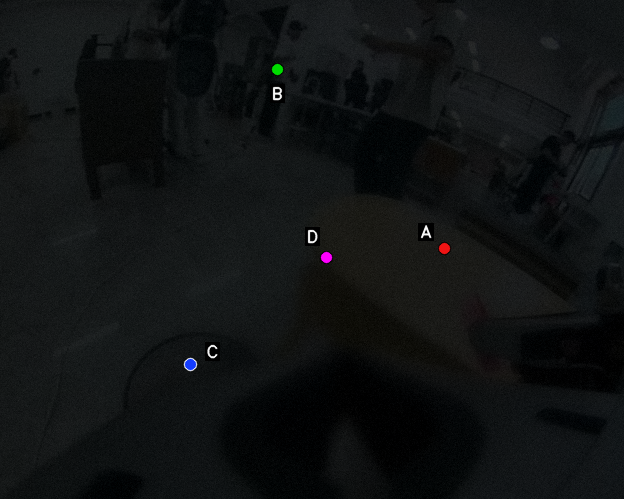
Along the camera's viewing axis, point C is twenty-one inches out.
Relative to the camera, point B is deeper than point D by seventy-seven inches.
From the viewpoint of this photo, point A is seventeen inches away.
